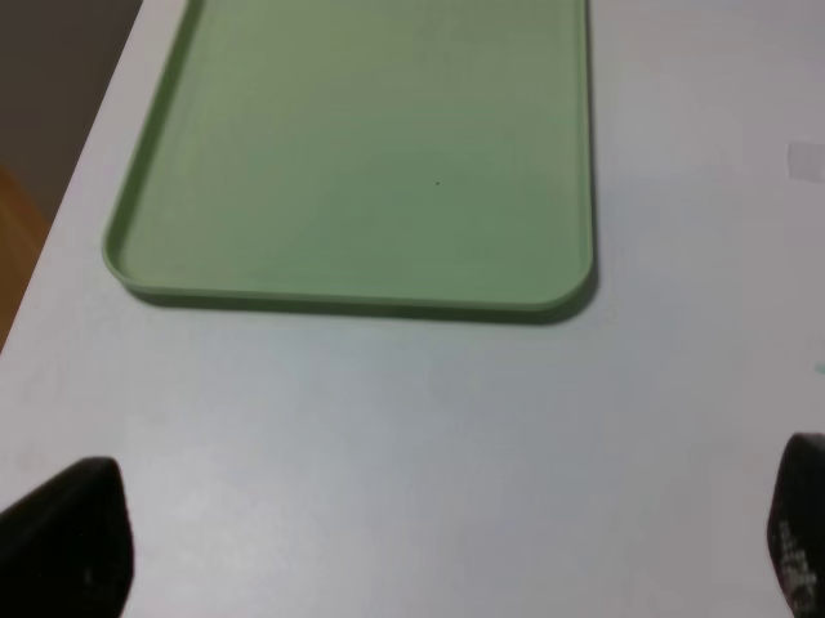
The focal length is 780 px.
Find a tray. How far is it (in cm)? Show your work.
Pixel: (353, 155)
Edge pixels: (133, 160), (589, 160)
Apparent size = 589 - 133 = 456 px
Real size ≈ 26.5 cm
Distance from the camera = focal length · real size / apparent size = 780 · 26.5 / 456 = 45.3 cm
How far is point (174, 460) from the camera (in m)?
0.373
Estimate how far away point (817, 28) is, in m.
0.501
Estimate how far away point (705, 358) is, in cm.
38.6
